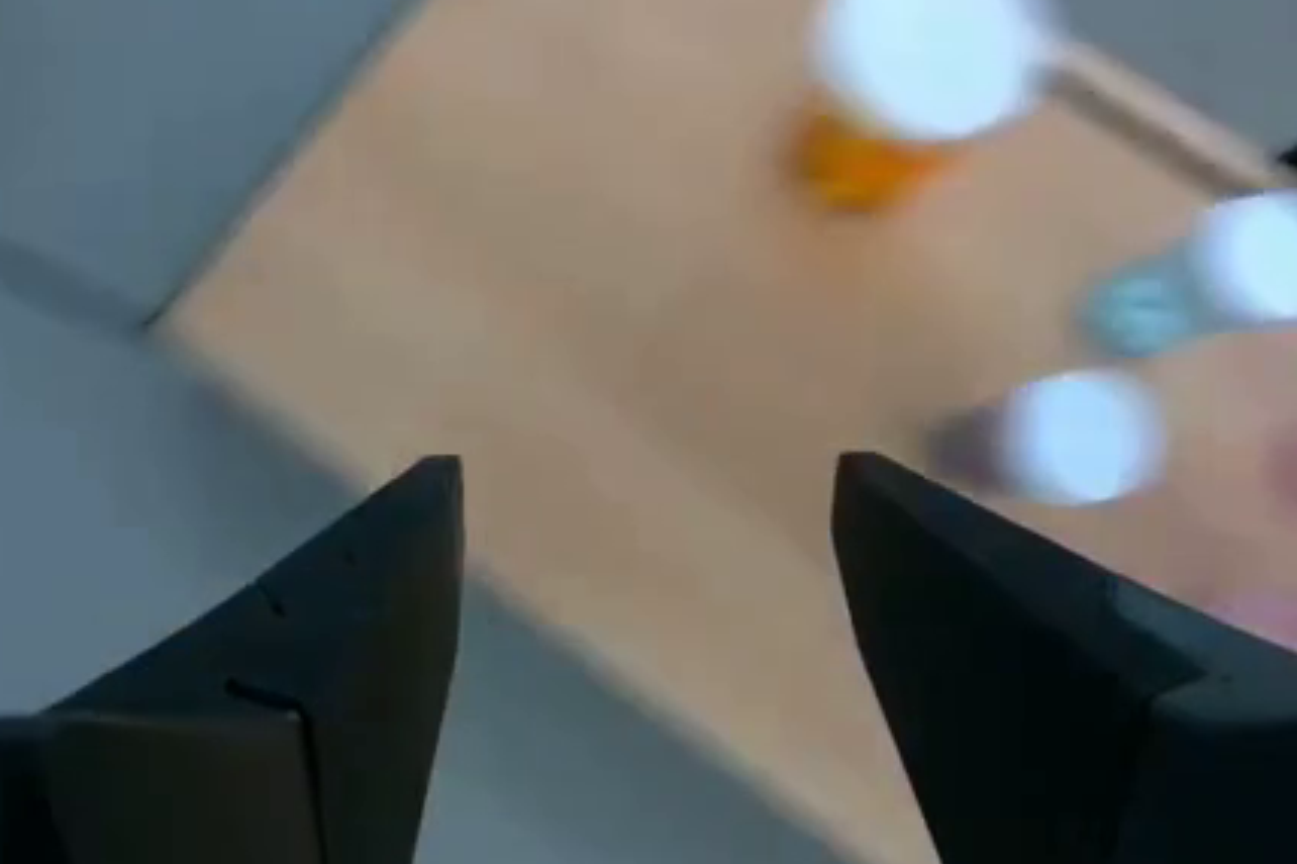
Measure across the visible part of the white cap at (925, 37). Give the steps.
Real size ≈ 4.8 cm
Edge pixels: (816, 37), (1053, 37)
Size in pixels = 1053 - 816 = 237 px
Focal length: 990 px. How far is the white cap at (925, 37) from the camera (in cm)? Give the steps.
Depth = focal length · real size / size in pixels = 990 · 4.8 / 237 = 20.1 cm
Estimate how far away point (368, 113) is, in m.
0.278
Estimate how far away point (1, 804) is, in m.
0.035
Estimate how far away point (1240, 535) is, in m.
0.247
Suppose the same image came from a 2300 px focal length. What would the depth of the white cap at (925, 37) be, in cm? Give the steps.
Depth = focal length · real size / size in pixels = 2300 · 4.8 / 237 = 46.6 cm
